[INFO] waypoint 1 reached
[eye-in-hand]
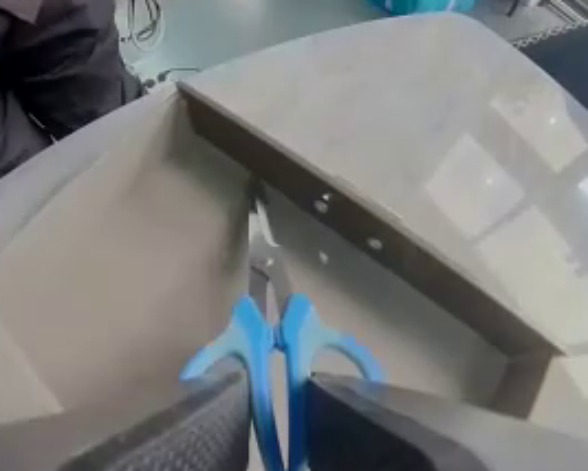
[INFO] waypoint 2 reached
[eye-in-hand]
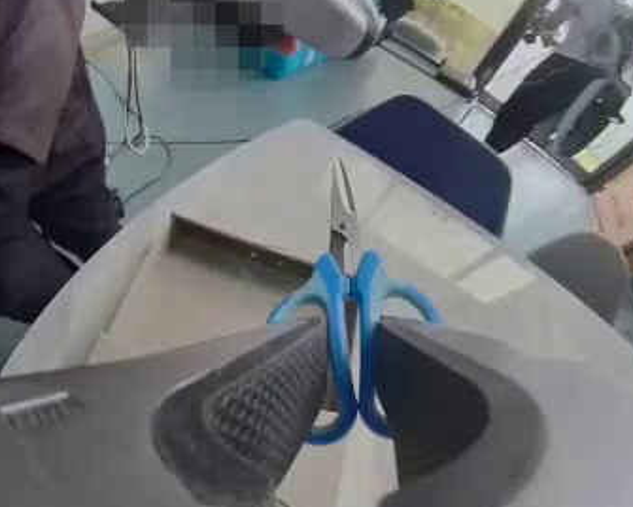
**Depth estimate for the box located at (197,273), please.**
~32 centimeters

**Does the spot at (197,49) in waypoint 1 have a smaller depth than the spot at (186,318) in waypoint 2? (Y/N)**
N

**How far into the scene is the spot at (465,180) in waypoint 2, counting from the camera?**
~46 centimeters

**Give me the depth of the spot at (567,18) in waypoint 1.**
~143 centimeters

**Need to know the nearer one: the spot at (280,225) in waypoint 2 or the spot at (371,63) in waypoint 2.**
The spot at (280,225) in waypoint 2

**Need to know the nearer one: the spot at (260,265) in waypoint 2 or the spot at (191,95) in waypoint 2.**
The spot at (260,265) in waypoint 2

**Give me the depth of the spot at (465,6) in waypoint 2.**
~152 centimeters

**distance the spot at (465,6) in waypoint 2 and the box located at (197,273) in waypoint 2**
~264 centimeters

